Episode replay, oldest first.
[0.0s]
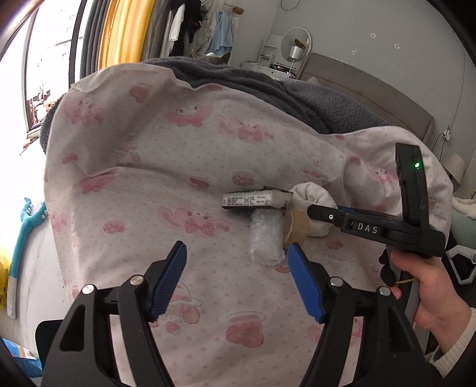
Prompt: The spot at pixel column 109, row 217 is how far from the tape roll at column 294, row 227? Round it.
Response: 21 cm

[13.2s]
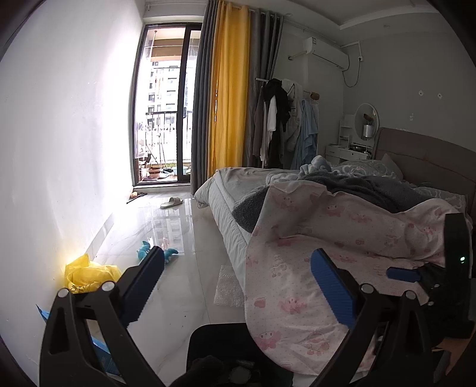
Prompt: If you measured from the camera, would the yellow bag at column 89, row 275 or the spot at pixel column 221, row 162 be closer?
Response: the yellow bag at column 89, row 275

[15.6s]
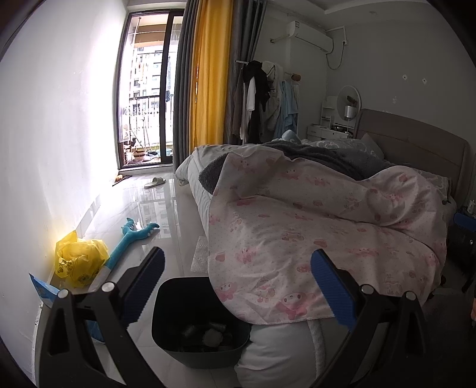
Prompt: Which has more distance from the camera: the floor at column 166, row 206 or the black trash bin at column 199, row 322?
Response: the floor

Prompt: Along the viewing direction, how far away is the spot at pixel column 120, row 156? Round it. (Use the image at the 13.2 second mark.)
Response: 157 cm

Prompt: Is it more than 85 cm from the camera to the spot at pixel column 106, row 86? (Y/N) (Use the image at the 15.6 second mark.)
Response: Y

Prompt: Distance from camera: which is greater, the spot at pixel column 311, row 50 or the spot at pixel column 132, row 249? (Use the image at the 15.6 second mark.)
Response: the spot at pixel column 311, row 50

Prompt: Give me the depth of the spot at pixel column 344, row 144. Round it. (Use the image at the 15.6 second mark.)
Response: 144 cm

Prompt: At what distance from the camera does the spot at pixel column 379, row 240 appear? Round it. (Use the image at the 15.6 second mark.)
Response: 35 cm

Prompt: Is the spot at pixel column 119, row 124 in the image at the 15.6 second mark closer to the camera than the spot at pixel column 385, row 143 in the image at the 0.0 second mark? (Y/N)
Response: N

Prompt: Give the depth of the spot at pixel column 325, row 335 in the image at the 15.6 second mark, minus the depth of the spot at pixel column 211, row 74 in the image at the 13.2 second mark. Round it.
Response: -143 cm

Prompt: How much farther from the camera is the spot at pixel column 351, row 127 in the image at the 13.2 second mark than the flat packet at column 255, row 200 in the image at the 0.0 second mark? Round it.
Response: 204 cm

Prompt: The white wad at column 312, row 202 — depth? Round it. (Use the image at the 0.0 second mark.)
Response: 22 cm

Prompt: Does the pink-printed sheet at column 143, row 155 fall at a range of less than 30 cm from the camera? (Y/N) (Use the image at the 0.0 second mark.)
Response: Y

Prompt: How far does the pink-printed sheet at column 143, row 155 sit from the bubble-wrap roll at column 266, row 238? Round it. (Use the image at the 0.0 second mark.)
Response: 20 cm

